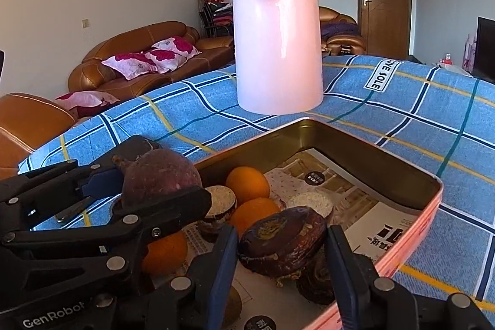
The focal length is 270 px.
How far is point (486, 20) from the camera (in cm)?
126.8
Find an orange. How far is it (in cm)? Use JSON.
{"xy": [248, 183], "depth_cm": 20.2}
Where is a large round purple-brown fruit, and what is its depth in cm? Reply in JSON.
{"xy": [282, 241], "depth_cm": 10.9}
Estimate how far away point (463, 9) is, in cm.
186.8
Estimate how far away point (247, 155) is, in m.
0.230
